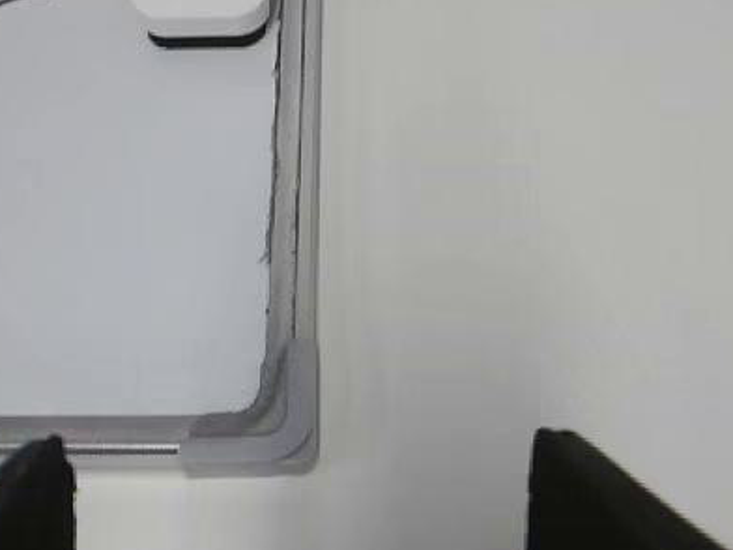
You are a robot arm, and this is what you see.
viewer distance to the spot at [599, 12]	0.440 m
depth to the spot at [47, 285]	0.360 m
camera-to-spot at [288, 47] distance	0.420 m
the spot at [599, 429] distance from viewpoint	0.339 m
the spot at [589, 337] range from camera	0.357 m
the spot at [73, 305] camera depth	0.356 m
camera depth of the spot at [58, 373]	0.341 m
